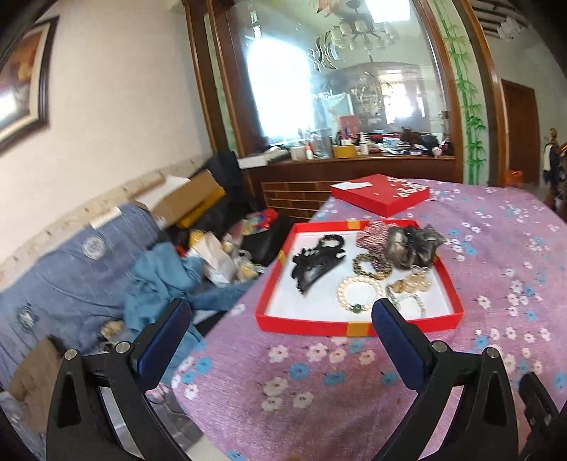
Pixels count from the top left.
the shallow red cardboard tray at [312, 323] z-depth - 0.233 m
range the point at [417, 191] to the shallow red cardboard tray at [312, 323] - 0.524 m
distance from the point at [217, 196] to the point at [273, 312] - 0.957 m
distance the point at [164, 96] to the point at [210, 169] - 0.752 m
nearest to cam (the point at [217, 196]|the point at [293, 404]) - the point at [293, 404]
the point at [399, 402] or the point at [273, 312] nearer camera - the point at [399, 402]
the point at [417, 191] camera distance - 0.536 m
depth to the point at [210, 169] - 1.352 m
